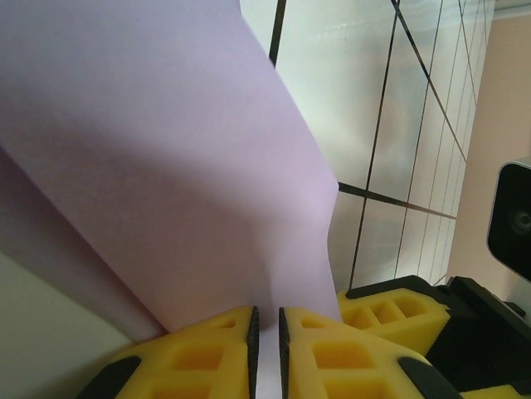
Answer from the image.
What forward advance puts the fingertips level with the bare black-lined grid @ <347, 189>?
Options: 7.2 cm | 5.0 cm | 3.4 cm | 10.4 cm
7.2 cm

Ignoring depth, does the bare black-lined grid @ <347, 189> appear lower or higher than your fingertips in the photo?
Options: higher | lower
higher

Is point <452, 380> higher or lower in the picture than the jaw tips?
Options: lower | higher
lower

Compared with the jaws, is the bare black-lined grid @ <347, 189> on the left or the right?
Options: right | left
right

